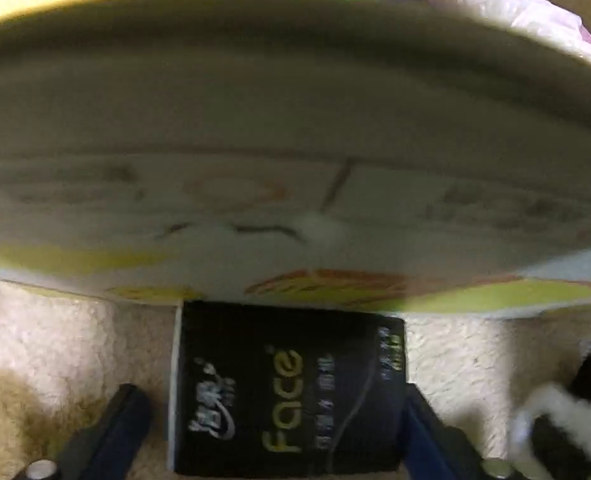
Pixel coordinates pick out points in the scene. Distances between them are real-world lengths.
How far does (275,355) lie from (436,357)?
0.05m

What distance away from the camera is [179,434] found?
0.08m

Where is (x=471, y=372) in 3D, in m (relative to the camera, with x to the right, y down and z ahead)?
(0.052, 0.037, 0.102)

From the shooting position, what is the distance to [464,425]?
0.10m

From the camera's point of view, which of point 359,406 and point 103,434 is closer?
point 103,434

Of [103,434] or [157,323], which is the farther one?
[157,323]

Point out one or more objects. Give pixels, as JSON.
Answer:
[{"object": "cardboard box", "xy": [249, 178]}]

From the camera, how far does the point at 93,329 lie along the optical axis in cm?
9.6

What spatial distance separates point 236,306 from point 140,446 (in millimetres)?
43

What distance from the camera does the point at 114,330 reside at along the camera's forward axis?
9.6 centimetres

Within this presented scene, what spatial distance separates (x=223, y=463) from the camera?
7.9 cm

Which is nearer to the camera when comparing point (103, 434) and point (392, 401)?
point (103, 434)

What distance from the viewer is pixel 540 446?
7.7 cm

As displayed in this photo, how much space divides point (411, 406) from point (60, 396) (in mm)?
96

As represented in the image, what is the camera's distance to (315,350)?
9.5 cm

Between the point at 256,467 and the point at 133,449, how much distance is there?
0.03 meters

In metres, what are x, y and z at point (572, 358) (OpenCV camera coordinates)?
(0.099, 0.037, 0.107)

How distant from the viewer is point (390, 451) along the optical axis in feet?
0.29
